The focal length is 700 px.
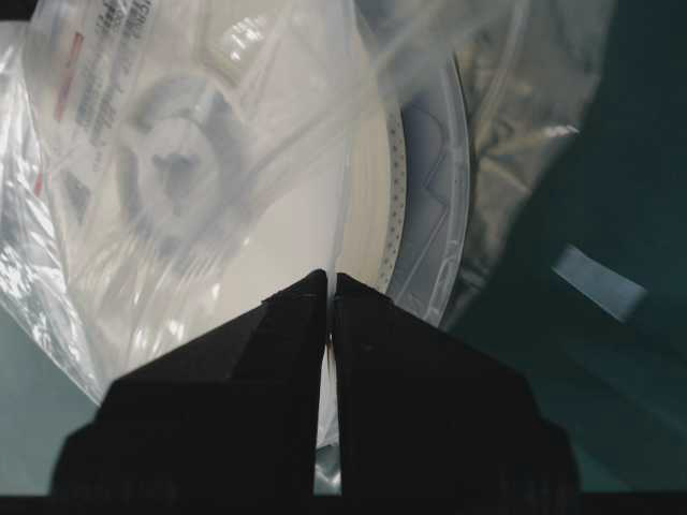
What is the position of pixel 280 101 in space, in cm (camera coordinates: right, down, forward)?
(-1.6, -4.4, 18.5)

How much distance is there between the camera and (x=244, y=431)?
79mm

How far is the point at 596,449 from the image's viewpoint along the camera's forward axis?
15.6cm

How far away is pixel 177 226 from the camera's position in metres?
0.21

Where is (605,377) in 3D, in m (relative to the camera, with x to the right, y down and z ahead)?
(0.058, 0.024, 0.153)

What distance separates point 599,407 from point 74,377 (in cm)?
18.8

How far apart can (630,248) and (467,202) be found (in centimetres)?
3.8

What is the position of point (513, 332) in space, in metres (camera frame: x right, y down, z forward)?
(0.041, 0.015, 0.164)

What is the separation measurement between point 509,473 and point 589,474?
0.308 feet

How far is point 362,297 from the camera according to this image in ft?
0.43

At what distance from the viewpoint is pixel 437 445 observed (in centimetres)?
7.7

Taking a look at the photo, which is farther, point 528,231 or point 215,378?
point 528,231

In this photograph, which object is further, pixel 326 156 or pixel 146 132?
pixel 146 132

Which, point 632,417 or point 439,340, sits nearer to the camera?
point 439,340

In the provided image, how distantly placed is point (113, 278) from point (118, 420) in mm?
161

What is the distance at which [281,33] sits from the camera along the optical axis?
180 mm

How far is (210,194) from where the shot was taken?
203mm

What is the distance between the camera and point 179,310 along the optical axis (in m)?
0.22

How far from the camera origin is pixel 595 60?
0.14 metres

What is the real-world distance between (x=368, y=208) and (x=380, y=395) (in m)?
0.10

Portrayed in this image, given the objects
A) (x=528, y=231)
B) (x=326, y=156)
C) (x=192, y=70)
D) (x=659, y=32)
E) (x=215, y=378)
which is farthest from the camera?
(x=192, y=70)

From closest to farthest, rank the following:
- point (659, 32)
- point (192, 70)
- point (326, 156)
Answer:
point (659, 32), point (326, 156), point (192, 70)
